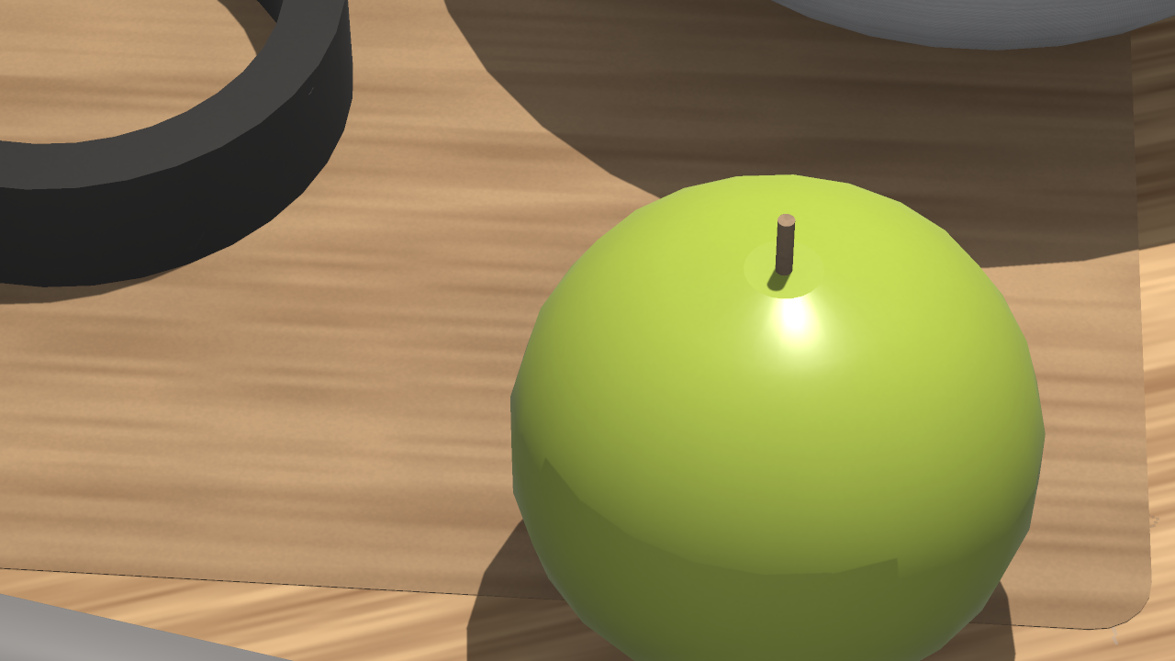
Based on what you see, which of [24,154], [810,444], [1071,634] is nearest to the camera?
[810,444]

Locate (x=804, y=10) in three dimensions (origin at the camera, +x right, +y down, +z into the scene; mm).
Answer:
(38, -56, 620)

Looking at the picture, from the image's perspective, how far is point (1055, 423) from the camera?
589 mm

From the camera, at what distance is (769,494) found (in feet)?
1.638

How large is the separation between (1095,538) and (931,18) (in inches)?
3.67

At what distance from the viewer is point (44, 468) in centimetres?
58.4

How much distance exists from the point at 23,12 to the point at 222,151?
3.02 inches

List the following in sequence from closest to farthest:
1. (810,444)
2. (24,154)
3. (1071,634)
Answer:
(810,444) → (1071,634) → (24,154)

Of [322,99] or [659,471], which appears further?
[322,99]

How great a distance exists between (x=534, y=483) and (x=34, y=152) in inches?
4.97

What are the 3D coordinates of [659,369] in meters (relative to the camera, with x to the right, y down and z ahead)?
(0.010, 0.006, 0.506)

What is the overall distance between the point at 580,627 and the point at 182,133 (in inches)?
4.42

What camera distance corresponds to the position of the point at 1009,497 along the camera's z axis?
1.697 ft

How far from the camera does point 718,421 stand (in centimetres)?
50.1

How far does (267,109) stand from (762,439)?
5.62 inches

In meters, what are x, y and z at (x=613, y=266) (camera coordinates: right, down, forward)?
(0.004, -0.009, 0.521)

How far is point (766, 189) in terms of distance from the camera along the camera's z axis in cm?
52.7

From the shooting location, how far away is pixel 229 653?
52.8 centimetres

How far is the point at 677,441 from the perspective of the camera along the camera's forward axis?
1.648ft

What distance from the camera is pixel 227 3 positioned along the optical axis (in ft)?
2.161

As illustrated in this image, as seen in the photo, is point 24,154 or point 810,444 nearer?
point 810,444

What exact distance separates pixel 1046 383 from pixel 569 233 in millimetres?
87
